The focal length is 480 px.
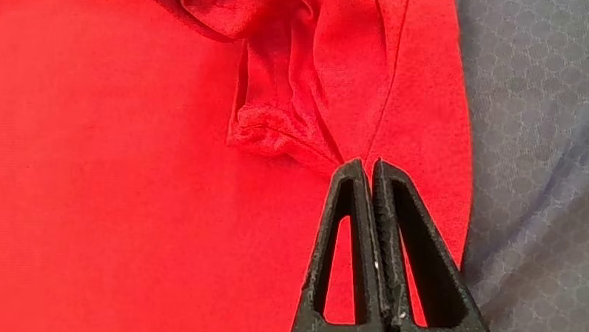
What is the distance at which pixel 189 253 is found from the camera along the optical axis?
0.833ft

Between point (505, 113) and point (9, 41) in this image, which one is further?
point (9, 41)

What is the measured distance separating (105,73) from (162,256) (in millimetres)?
116

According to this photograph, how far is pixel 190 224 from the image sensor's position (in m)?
0.256

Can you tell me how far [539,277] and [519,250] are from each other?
0.014 metres

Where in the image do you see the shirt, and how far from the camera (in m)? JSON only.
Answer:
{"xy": [101, 168], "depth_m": 0.286}

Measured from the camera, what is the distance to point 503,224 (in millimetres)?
186

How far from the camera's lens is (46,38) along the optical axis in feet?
1.032

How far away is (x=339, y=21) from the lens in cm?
20.8

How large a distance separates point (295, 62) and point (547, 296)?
15.0 cm

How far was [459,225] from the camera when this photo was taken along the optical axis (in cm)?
18.1

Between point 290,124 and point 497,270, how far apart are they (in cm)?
10.9

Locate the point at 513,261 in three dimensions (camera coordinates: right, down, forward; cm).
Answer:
(8.6, 3.8, 17.9)

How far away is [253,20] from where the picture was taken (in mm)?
224

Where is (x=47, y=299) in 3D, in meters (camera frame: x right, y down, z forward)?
(-0.146, 0.079, 0.291)

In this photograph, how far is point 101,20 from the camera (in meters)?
0.297

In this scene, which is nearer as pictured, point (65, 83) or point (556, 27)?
point (556, 27)
